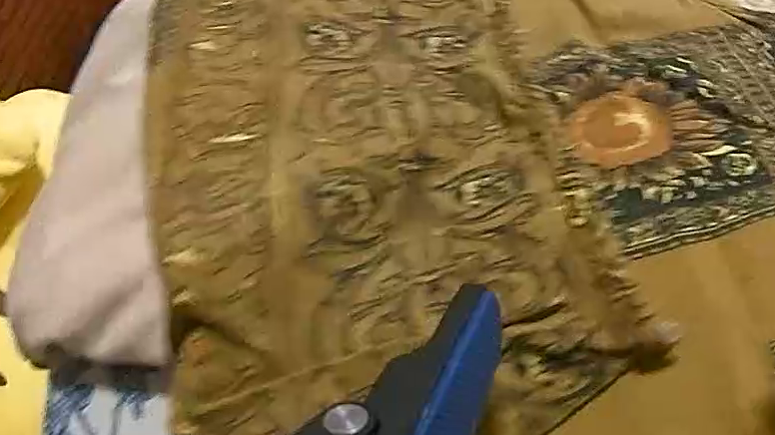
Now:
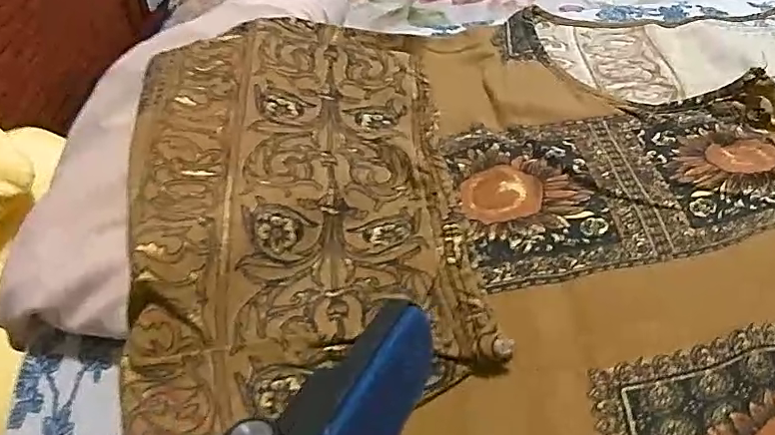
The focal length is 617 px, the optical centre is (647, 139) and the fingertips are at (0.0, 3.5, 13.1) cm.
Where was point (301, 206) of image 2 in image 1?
[372, 165]
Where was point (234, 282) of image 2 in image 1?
[300, 280]
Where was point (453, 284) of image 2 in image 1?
[586, 253]
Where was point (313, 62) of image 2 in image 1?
out of view
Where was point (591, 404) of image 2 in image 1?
out of view
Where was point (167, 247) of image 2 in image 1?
[207, 251]
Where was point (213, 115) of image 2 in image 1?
[244, 59]
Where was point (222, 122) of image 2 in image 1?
[256, 67]
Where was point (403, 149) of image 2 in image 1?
[488, 78]
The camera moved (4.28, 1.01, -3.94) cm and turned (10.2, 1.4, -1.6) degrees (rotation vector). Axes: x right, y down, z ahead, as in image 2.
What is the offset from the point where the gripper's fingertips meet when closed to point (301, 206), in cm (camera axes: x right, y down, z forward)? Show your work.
In image 1: (372, 165)
Lens distortion: too large to triangulate
Depth by eye ≈ 20.3 cm
Right of the camera ≈ -12.9 cm
Down from the camera ≈ 2.5 cm
From the fingertips = (right, down, depth) − fingertips = (-12.9, 2.5, 20.3) − (0.0, 3.5, 13.1) = (-12.9, -1.0, 7.2) cm
If I closed now, would that point be between the fingertips? no
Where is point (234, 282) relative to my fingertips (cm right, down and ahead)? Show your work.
In image 1: (300, 280)
Lens distortion: too large to triangulate
Depth by eye ≈ 16.5 cm
Right of the camera ≈ -13.6 cm
Down from the camera ≈ 4.7 cm
From the fingertips = (right, down, depth) − fingertips = (-13.6, 4.7, 16.5) − (0.0, 3.5, 13.1) = (-13.6, 1.2, 3.4) cm
If I closed now, would that point be between the fingertips? no
